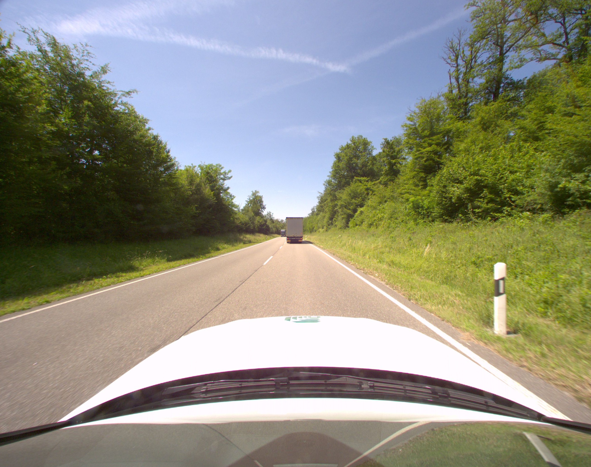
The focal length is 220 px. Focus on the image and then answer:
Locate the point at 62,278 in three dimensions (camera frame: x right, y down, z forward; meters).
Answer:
(-8.18, 1.59, 7.64)

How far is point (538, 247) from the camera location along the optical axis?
6716 millimetres

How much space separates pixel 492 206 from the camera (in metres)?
11.1

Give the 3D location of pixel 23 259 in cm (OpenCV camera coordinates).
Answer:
(-1130, 109, 905)

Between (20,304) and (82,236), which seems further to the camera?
(82,236)

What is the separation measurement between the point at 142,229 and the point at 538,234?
72.1ft

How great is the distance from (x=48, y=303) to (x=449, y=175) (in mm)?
18172

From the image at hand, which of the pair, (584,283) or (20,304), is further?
(20,304)

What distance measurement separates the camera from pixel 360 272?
339 inches

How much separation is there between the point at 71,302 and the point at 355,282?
24.0 feet

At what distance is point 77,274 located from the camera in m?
8.09

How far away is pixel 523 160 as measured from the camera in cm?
1053

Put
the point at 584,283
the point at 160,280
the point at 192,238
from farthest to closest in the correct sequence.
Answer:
the point at 192,238 > the point at 160,280 > the point at 584,283

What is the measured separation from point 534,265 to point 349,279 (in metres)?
5.14

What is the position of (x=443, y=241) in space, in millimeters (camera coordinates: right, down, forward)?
(7393, 484, 11396)

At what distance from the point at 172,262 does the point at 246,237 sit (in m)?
31.6

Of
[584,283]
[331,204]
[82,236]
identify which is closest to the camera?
[584,283]

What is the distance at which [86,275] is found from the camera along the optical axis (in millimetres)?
8333

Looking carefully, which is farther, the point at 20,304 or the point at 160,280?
the point at 160,280

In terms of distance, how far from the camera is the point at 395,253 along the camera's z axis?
1148 centimetres

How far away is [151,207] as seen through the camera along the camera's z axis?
1710cm

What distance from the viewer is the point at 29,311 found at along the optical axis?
470cm

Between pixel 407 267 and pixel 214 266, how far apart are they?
873 centimetres
